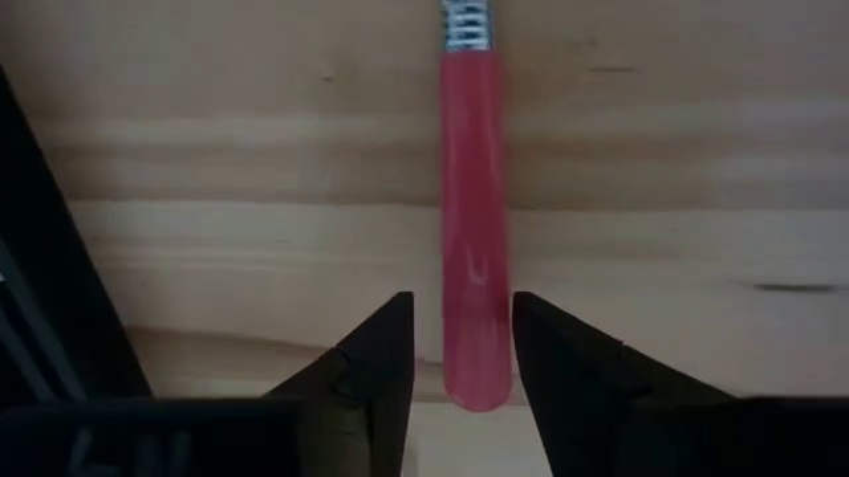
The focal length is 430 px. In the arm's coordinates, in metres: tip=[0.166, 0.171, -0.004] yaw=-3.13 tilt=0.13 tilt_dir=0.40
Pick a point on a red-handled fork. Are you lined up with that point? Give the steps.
Red-handled fork: pixel (474, 239)
Going straight down, the gripper lands at: (467, 317)
Gap right in the image ≈ 0.000 m
Gap up in the image ≈ 0.022 m
Image right, in the arm's axes = (cos(yaw), sin(yaw)) = (cos(-3.13), sin(-3.13)) = (-1.000, -0.012)
Image up, in the arm's axes = (-sin(yaw), cos(yaw)) = (0.012, -1.000)
Move = gap right × image right + gap up × image up = 0.000 × (-1.000, -0.012) + 0.022 × (0.012, -1.000) = (0.000, -0.022) m
New position = tip + move = (0.166, 0.171) + (0.000, -0.022) = (0.166, 0.149) m
Distance to move = √(0.000² + (-0.022)²) = 0.022 m
Lined up (within 0.02 m)? 0.022 ≥ 0.02, so no
